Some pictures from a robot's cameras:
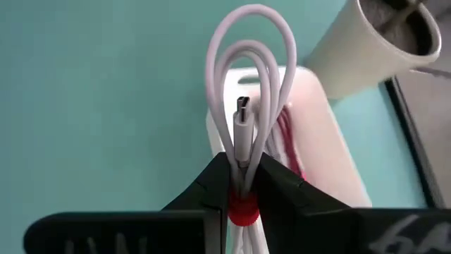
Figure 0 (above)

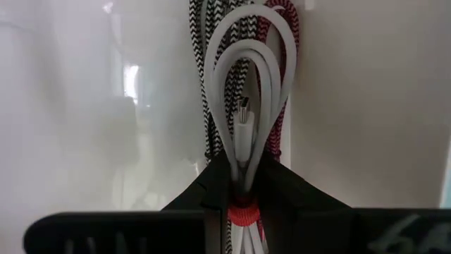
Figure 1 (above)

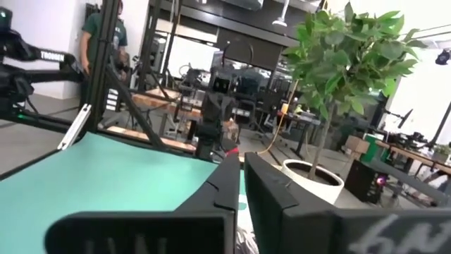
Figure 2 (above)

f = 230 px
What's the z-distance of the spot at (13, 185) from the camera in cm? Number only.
40.0
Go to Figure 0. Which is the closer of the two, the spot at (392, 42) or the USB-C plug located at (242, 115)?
USB-C plug located at (242, 115)
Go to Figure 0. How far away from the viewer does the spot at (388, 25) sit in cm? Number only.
28.4
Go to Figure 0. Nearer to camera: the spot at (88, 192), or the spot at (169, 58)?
spot at (88, 192)
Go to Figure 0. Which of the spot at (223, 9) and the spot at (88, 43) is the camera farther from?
spot at (223, 9)
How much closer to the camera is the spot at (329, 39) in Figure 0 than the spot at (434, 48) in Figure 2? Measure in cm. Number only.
357.9
